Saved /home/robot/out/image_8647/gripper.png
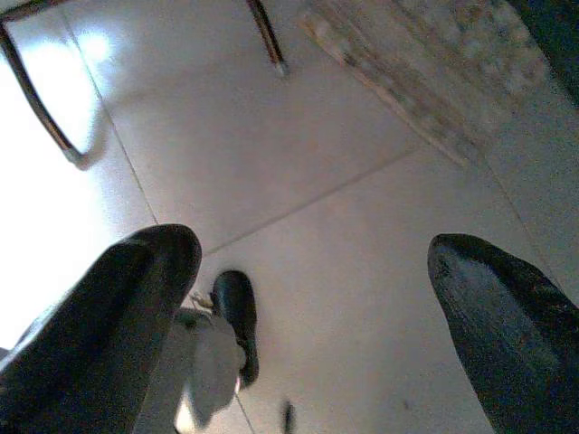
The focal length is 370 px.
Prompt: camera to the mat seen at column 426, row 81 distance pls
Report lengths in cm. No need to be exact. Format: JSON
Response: {"estimate_cm": 66}

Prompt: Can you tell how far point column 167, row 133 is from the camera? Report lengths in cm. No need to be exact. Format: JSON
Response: {"estimate_cm": 64}

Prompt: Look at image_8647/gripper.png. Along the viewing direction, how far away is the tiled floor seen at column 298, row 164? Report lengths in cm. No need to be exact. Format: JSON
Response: {"estimate_cm": 64}

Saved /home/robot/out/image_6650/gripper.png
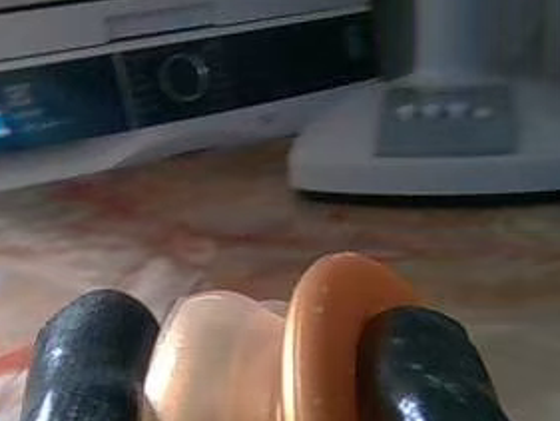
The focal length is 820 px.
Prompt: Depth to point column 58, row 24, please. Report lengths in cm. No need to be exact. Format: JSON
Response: {"estimate_cm": 79}

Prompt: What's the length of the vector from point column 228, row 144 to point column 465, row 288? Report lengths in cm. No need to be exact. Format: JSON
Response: {"estimate_cm": 44}

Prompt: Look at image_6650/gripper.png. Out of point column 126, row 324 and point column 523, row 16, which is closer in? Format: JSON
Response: {"estimate": "point column 126, row 324"}

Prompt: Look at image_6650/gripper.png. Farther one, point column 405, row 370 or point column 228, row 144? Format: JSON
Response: {"estimate": "point column 228, row 144"}

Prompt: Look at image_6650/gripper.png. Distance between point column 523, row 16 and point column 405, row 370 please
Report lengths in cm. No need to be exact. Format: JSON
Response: {"estimate_cm": 81}

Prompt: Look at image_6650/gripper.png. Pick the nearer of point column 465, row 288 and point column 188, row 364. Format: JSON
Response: {"estimate": "point column 188, row 364"}

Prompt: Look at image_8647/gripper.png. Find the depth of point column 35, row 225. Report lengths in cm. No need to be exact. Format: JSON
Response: {"estimate_cm": 62}

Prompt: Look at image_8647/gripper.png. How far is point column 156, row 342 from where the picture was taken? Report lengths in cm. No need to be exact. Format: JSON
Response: {"estimate_cm": 8}

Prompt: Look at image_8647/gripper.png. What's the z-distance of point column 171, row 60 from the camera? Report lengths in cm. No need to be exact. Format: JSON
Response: {"estimate_cm": 65}

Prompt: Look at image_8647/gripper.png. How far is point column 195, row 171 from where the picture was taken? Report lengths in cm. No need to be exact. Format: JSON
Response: {"estimate_cm": 64}

